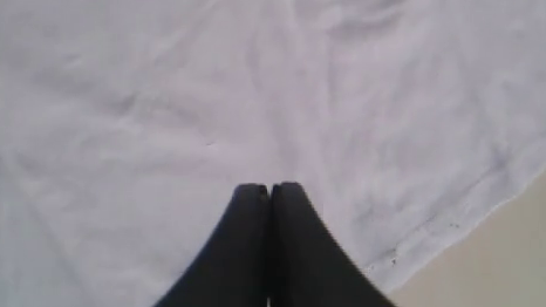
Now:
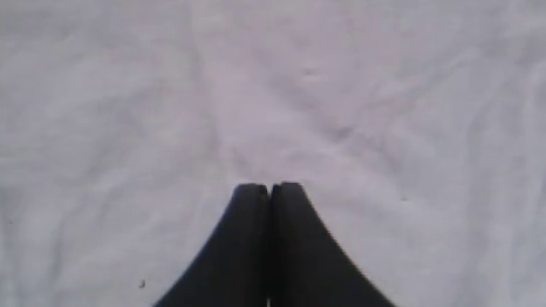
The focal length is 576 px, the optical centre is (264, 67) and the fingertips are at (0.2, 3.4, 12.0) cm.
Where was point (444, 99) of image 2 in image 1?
[213, 40]
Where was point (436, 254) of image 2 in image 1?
[256, 181]
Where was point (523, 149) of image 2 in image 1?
[300, 61]
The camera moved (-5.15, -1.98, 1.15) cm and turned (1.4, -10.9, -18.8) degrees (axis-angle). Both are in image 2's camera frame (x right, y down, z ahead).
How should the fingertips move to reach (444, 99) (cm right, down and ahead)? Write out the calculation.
Match in image 1: (213, 40)
Lens distortion: small
With the camera's turn undone = (213, 40) rotated by (-1.4, 10.9, 18.8) degrees = (330, 57)
Shift in x = 330 - 444 = -114 px
Pixels from centre = 330 - 264 = 66 px
Depth = (focal length * move right - pixels from centre * move ahead) / shift = (576 * (-5.15) - 66 * 1.15) / (-114) = (-2966.4 - 75.9) / (-114) = -3042.3 / (-114) = 26.7 cm
Right of the camera = (x - centre x) * depth / focal length = (444 - 264) * 26.7 / 576 = 8.3 cm
Down from the camera = (y - centre y) * depth / focal length = (99 - 67) * 26.7 / 576 = 1.5 cm
Offset = (right, down, depth) - fingertips = (8.3, 1.5, 26.7) - (0.2, 3.4, 12.0) = (8.1, -1.9, 14.7) cm
Would closing now pinch that exact spot? no
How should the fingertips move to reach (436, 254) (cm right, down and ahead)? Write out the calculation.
Match in image 1: (256, 181)
Lens distortion: small
With the camera's turn undone = (256, 181) rotated by (-1.4, 10.9, 18.8) degrees = (325, 206)
Shift in x = 325 - 436 = -111 px
Pixels from centre = 325 - 264 = 61 px
Depth = (focal length * move right - pixels from centre * move ahead) / shift = (576 * (-5.15) - 61 * 1.15) / (-111) = (-2966.4 - 70.15) / (-111) = -3036.55 / (-111) = 27.4 cm
Right of the camera = (x - centre x) * depth / focal length = (436 - 264) * 27.4 / 576 = 8.2 cm
Down from the camera = (y - centre y) * depth / focal length = (254 - 67) * 27.4 / 576 = 8.9 cm
Offset = (right, down, depth) - fingertips = (8.2, 8.9, 27.4) - (0.2, 3.4, 12.0) = (8.0, 5.5, 15.4) cm
Would closing now pinch that exact spot? no
